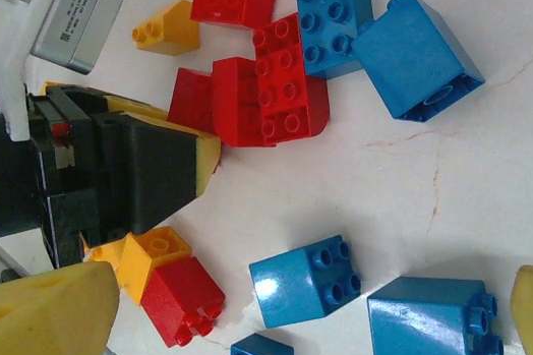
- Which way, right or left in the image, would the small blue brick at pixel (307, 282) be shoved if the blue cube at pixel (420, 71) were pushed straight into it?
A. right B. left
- B
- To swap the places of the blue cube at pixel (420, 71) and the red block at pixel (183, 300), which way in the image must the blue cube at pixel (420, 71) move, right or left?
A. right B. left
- B
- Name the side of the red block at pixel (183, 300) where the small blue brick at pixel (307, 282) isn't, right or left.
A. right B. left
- B
